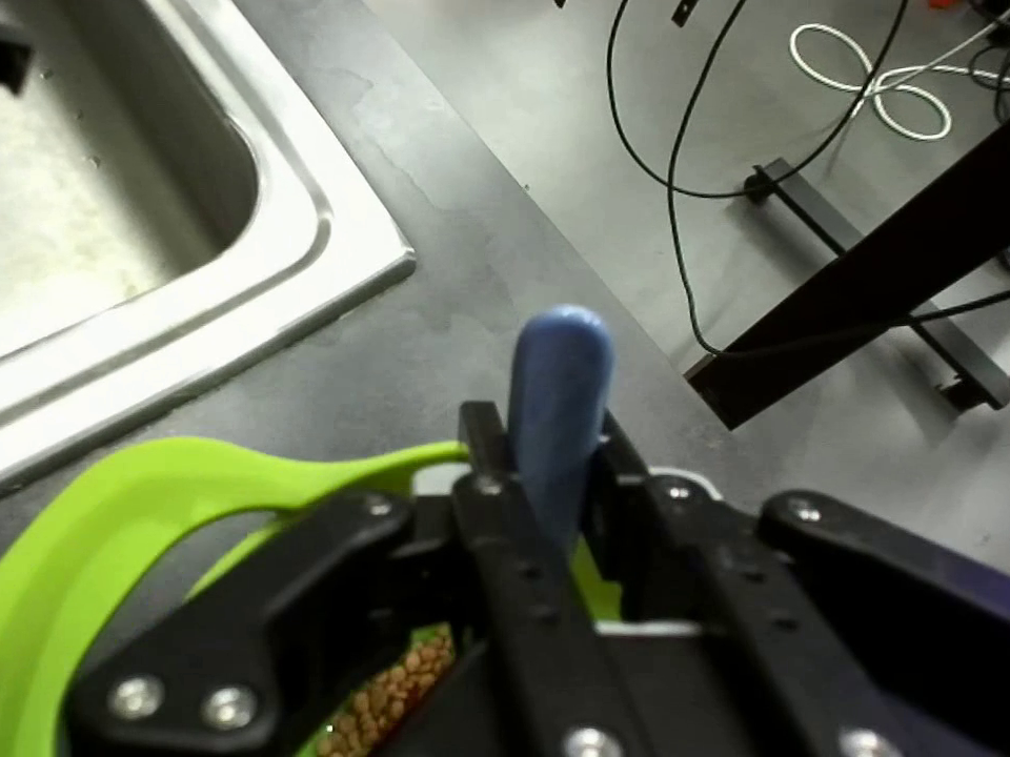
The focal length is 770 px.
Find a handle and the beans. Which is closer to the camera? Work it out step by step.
Handle: at (562, 389), depth ≈ 14.7 cm
Beans: at (389, 695), depth ≈ 22.9 cm
Comparison: 14.7 < 22.9
Closer to the camera: handle
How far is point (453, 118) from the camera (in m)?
0.347
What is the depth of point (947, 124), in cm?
176.7
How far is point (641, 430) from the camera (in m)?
0.296
